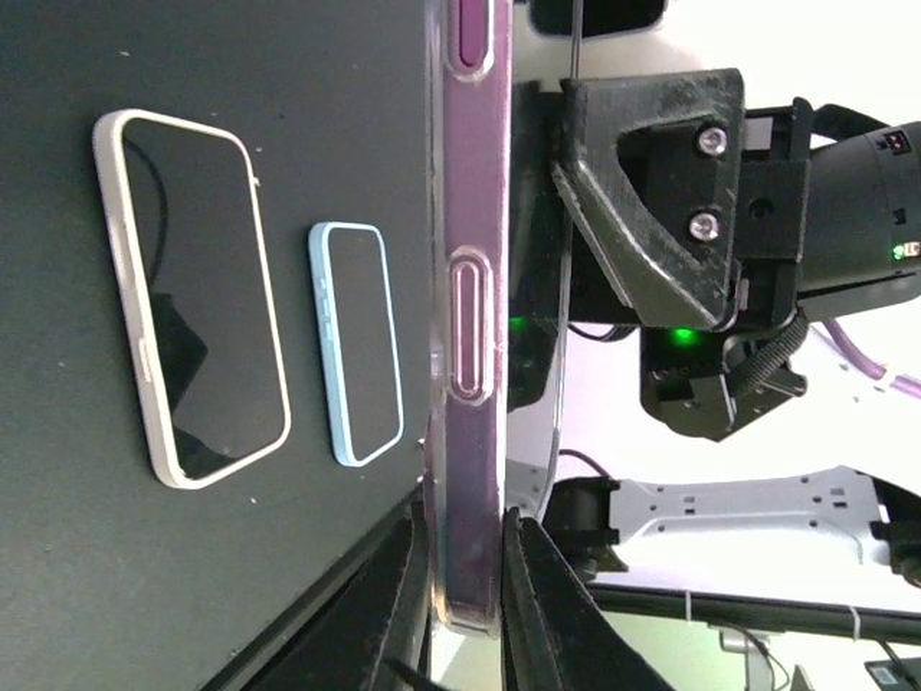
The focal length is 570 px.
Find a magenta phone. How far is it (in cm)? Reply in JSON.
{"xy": [468, 29], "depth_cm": 6.9}
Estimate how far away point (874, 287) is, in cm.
21.8
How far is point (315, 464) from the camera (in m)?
0.330
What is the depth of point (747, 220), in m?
0.160
